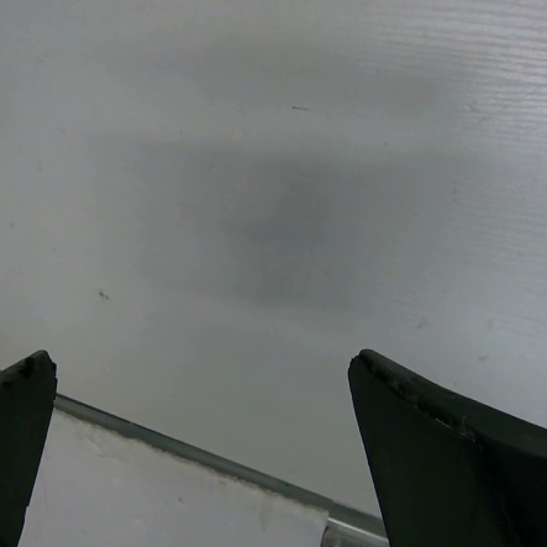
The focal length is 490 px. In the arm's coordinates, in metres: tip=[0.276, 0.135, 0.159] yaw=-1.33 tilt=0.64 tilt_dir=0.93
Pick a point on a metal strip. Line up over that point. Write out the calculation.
Metal strip: pixel (362, 527)
Spot straight below the gripper: (322, 232)
Gap right in the image ≈ 0.046 m
Gap up in the image ≈ -0.218 m
Image right, in the arm's axes = (cos(yaw), sin(yaw)) = (cos(-1.33), sin(-1.33)) = (0.238, -0.971)
Image up, in the arm's axes = (-sin(yaw), cos(yaw)) = (0.971, 0.238)
Move = gap right · image right + gap up · image up = 0.046 · (0.238, -0.971) + (-0.218) · (0.971, 0.238) = (-0.201, -0.097) m
Goal = tip + move = (0.276, 0.135) + (-0.201, -0.097) = (0.075, 0.038) m
Distance to move = √((-0.201)² + (-0.097)²) = 0.223 m
Lined up already (within 0.02 m)? 0.223 ≥ 0.02, so no
